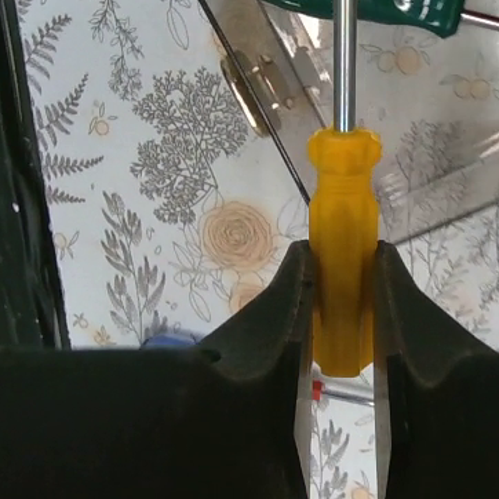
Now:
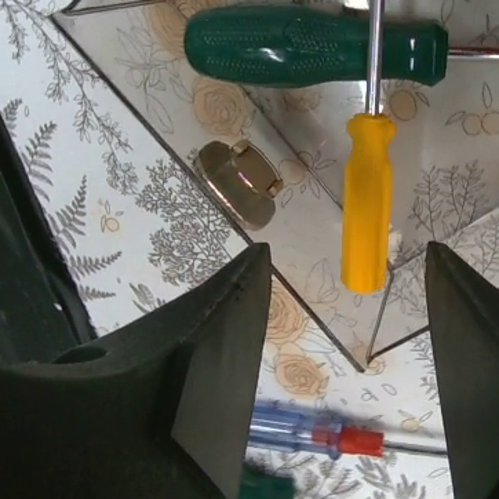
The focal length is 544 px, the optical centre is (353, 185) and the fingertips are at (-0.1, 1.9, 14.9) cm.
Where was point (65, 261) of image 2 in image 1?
[40, 158]
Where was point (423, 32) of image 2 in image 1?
out of view
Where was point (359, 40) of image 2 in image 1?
out of view
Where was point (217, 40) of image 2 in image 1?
out of view
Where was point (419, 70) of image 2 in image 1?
[437, 24]
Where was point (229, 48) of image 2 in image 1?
out of view
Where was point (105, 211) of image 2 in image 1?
[98, 113]
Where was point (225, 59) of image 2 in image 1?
out of view
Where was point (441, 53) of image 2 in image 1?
[457, 14]
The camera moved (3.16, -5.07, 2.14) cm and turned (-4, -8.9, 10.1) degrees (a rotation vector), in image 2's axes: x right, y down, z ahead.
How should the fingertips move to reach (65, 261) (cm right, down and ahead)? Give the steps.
Match in image 1: (40, 158)
Lens distortion: small
With the camera's turn undone = (40, 158) rotated by (4, 8.9, -10.1) degrees = (140, 168)
Parallax in y = 168 - 261 = -93 px
Pixels from centre = 168 - 185 = -17 px
Depth = (focal length * move down - pixels from centre * move ahead) / parallax = (544 * (-5.07) - (-17) * 2.14) / (-93) = (-2758.08 - (-36.38)) / (-93) = -2721.7 / (-93) = 29.3 cm
Right of the camera = (x - centre x) * depth / focal length = (65 - 353) * 29.3 / 544 = -15.5 cm
Down from the camera = (y - centre y) * depth / focal length = (261 - 185) * 29.3 / 544 = 4.1 cm
From the fingertips = (right, down, depth) - fingertips = (-15.5, 4.1, 29.3) - (-0.1, 1.9, 14.9) = (-15.4, 2.2, 14.4) cm
Between the fingers? no
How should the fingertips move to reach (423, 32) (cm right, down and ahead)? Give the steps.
Match in image 1: out of view, so can't triangulate
Estimated depth ~ 18.7 cm
Right of the camera = (x - centre x) * depth / focal length = (423 - 353) * 18.7 / 544 = 2.4 cm
Down from the camera = (y - centre y) * depth / focal length = (32 - 185) * 18.7 / 544 = -5.3 cm
From the fingertips = (right, down, depth) - fingertips = (2.4, -5.3, 18.7) - (-0.1, 1.9, 14.9) = (2.5, -7.2, 3.8) cm
Between the fingers? no
